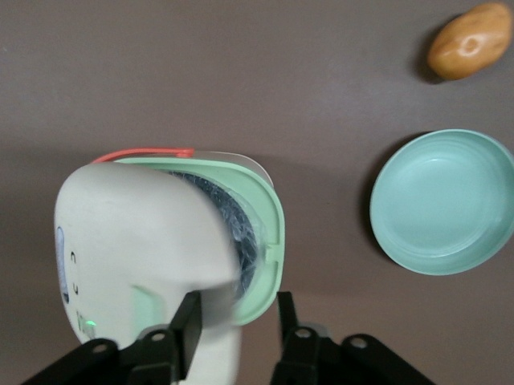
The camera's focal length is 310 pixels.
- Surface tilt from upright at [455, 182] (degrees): 89
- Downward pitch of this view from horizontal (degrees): 78
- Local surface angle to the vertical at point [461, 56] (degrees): 68
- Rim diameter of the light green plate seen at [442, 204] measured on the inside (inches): 8
